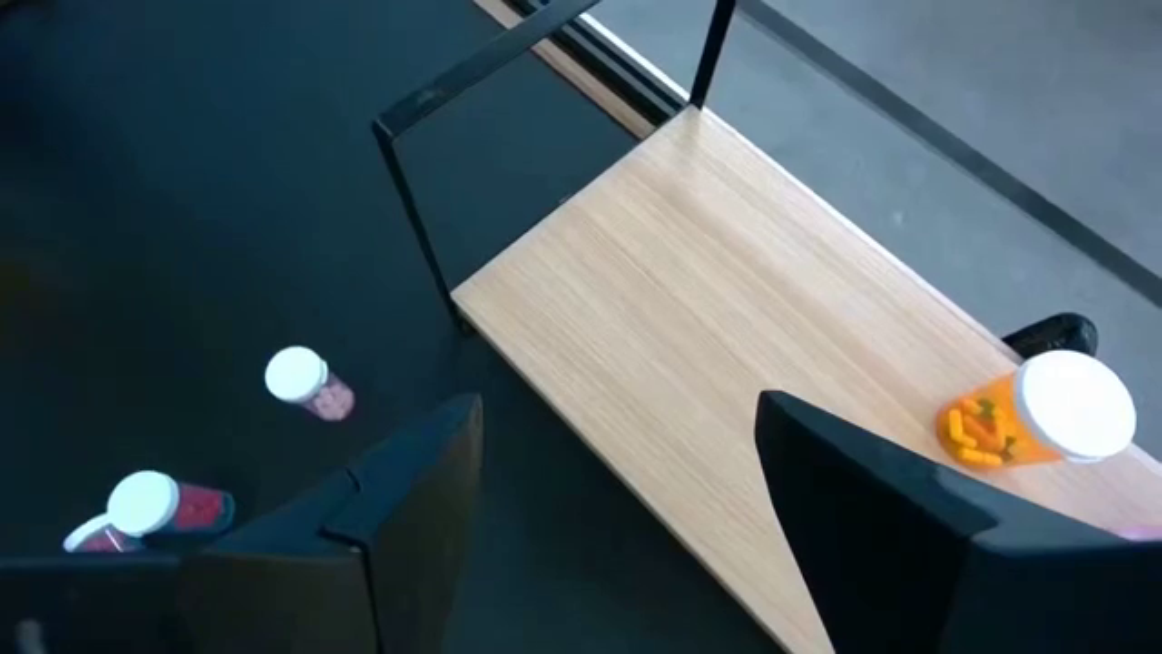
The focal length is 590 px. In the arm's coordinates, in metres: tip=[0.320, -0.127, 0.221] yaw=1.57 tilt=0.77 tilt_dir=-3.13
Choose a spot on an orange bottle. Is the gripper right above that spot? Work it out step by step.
Orange bottle: pixel (1026, 416)
Where the gripper would land: (599, 530)
Offset right in the image ~ 0.172 m
Offset up in the image ~ 0.037 m
Image right, in the arm's axes = (cos(yaw), sin(yaw)) = (cos(1.57), sin(1.57)) = (0.001, 1.000)
Image up, in the arm's axes = (-sin(yaw), cos(yaw)) = (-1.000, 0.001)
Move = offset right * image right + offset up * image up = 0.172 * (0.001, 1.000) + 0.037 * (-1.000, 0.001) = (-0.037, 0.172) m
Goal = tip + move = (0.320, -0.127) + (-0.037, 0.172) = (0.283, 0.045) m
Length of the move = sqrt((-0.037)**2 + 0.172**2) = 0.176 m
Lined up (within 0.02 m)? 0.176 >= 0.02, so no
